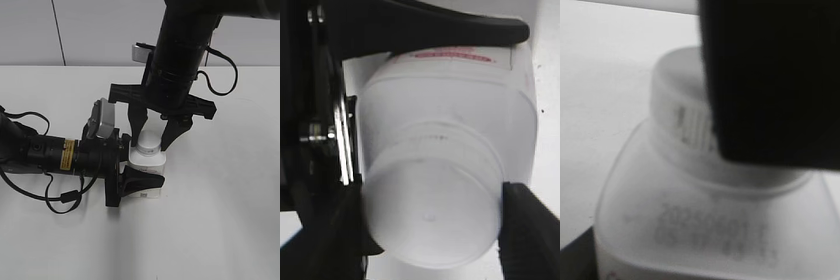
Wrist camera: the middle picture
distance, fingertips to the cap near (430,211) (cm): 2
